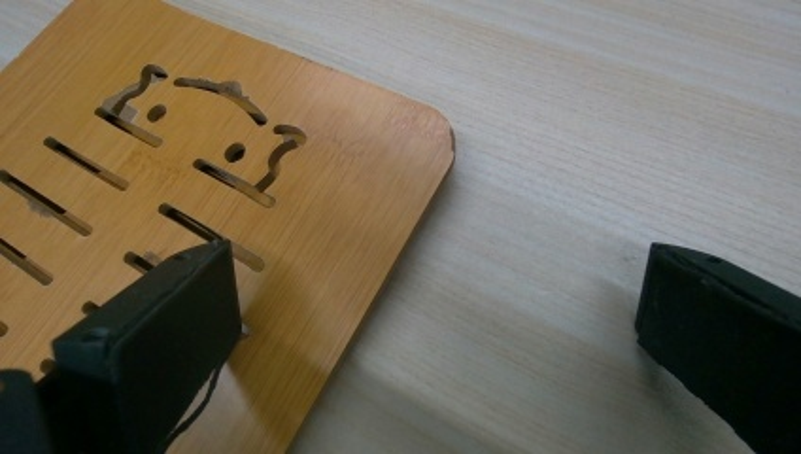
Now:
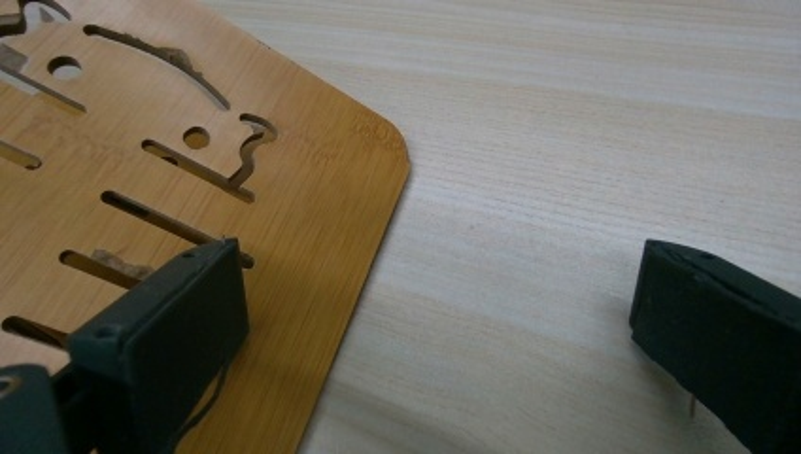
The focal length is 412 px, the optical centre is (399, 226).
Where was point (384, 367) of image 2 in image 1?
[520, 412]
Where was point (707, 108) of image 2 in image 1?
out of view
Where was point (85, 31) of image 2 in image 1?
moved
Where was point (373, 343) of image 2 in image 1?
[507, 381]
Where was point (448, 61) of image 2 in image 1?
[596, 39]
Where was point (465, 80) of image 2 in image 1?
[617, 68]
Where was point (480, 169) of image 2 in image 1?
[635, 188]
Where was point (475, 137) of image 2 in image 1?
[628, 145]
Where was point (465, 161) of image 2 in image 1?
[616, 175]
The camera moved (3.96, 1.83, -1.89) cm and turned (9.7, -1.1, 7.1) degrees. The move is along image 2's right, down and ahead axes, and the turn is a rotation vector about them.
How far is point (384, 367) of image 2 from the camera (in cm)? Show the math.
In image 1: (520, 412)
Lens distortion: small
Corrected for the turn = (520, 412) rotated by (-9.7, 1.1, -7.1) degrees = (570, 486)
Disparity in x = 570 - 384 = 186 px
Pixels from centre = 570 - 399 = 171 px
Depth = (focal length × move right - pixels from centre × move ahead) / disparity = (412 × 3.96 - 171 × (-1.89)) / 186 = (1631.52 - (-323.19)) / 186 = 1954.71 / 186 = 10.5 cm
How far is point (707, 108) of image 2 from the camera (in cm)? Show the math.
In image 1: out of view, so can't triangulate
Depth ≈ 12.4 cm
